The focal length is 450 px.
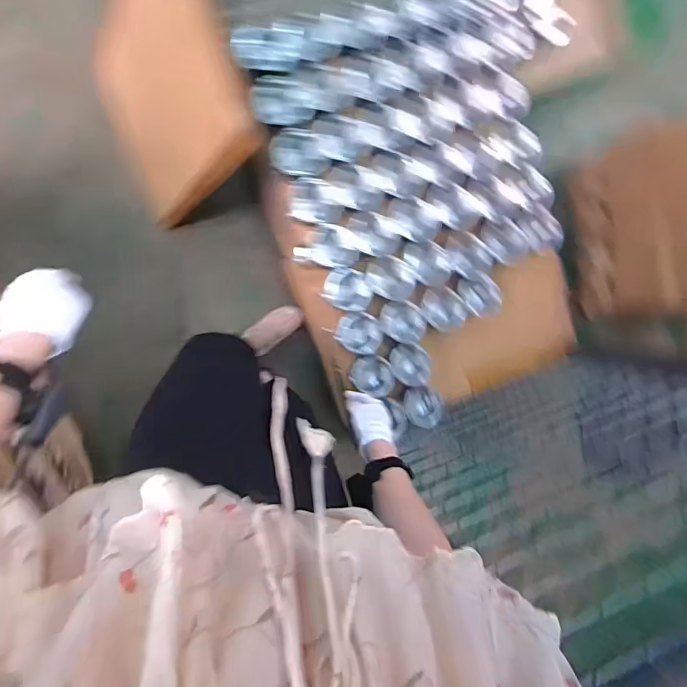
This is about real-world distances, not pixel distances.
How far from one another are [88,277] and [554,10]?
174.4cm

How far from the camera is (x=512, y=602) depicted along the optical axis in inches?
10.92

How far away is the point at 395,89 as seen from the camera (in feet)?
3.564

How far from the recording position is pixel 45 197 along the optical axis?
52.73 inches

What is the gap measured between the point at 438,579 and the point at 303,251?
37.93 inches

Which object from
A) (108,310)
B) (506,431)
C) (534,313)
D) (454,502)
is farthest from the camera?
(108,310)

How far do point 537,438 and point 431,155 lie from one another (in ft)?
2.318

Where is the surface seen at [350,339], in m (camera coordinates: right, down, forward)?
(0.018, -0.011, 1.108)

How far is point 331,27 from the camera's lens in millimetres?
1027

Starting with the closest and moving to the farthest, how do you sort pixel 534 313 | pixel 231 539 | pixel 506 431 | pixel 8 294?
pixel 231 539 → pixel 8 294 → pixel 506 431 → pixel 534 313

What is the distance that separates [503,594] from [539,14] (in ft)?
5.671

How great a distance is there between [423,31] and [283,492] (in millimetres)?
1169

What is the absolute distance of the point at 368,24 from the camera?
1.042 metres

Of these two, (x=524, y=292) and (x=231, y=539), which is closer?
(x=231, y=539)

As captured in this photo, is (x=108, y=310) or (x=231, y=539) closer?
(x=231, y=539)

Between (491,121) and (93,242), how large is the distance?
123.7cm

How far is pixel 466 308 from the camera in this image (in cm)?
112.9

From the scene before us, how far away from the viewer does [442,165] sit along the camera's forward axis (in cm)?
111.0

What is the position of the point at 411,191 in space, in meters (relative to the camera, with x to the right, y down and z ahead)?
(0.166, -0.371, 1.093)

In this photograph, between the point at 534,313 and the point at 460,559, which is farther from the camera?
the point at 534,313

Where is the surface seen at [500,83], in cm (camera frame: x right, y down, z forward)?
(39.6, -65.8, 112.9)

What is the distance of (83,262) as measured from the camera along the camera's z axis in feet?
4.661

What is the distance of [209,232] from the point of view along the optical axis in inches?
54.26
